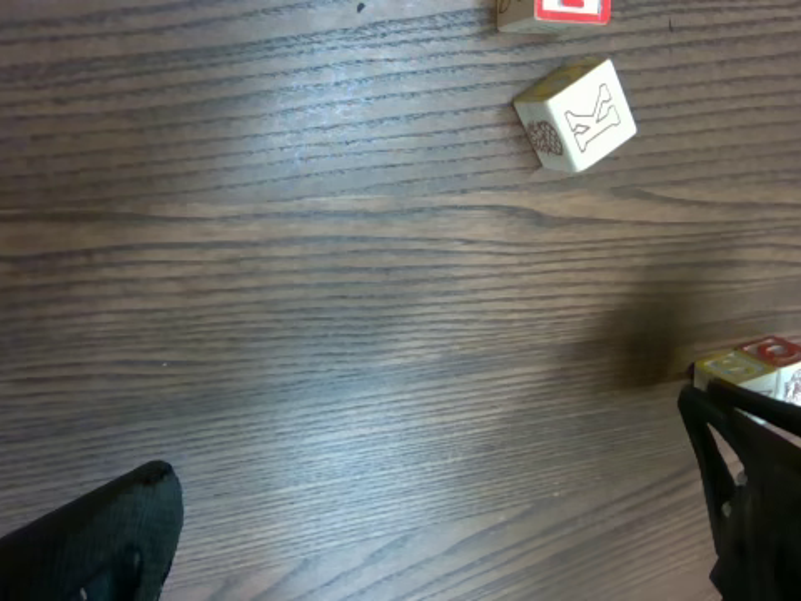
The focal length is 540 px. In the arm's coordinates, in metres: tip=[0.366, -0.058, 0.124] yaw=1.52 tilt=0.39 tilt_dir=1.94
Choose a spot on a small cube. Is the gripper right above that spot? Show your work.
Small cube: at (574, 111)
Going straight down, the gripper lands at: (335, 291)
Offset right in the picture ≈ 0.084 m
Offset up in the picture ≈ 0.069 m
Picture right, in the arm's axes = (cos(yaw), sin(yaw)) = (cos(1.52), sin(1.52)) = (0.051, 0.999)
Picture up, in the arm's axes = (-sin(yaw), cos(yaw)) = (-0.999, 0.051)
Move = offset right · picture right + offset up · picture up = 0.084 · (0.051, 0.999) + 0.069 · (-0.999, 0.051) = (-0.065, 0.087) m
New position = tip + move = (0.366, -0.058) + (-0.065, 0.087) = (0.301, 0.029) m
Distance to move = √((-0.065)² + 0.087²) = 0.109 m
Lined up (within 0.02 m)? 0.109 ≥ 0.02, so no
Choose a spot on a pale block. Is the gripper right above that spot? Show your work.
Pale block: at (793, 359)
Going straight down, the gripper lands at: (335, 291)
Offset right in the picture ≈ 0.235 m
Offset up in the picture ≈ -0.052 m
Picture right, in the arm's axes = (cos(yaw), sin(yaw)) = (cos(1.52), sin(1.52)) = (0.051, 0.999)
Picture up, in the arm's axes = (-sin(yaw), cos(yaw)) = (-0.999, 0.051)
Move = offset right · picture right + offset up · picture up = 0.235 · (0.051, 0.999) + (-0.052) · (-0.999, 0.051) = (0.064, 0.232) m
New position = tip + move = (0.366, -0.058) + (0.064, 0.232) = (0.430, 0.174) m
Distance to move = √(0.064² + 0.232²) = 0.241 m
Lined up (within 0.02 m)? 0.241 ≥ 0.02, so no
